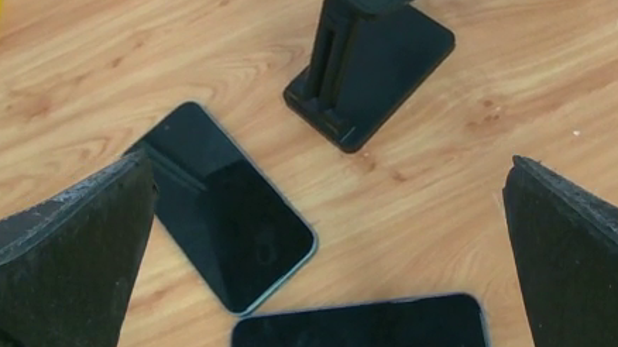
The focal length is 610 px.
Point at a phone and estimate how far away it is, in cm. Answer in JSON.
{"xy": [246, 240], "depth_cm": 38.5}
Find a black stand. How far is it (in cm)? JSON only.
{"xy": [383, 45], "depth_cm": 43.6}
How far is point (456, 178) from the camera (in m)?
0.39
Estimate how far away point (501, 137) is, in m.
0.40
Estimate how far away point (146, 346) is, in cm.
37.3
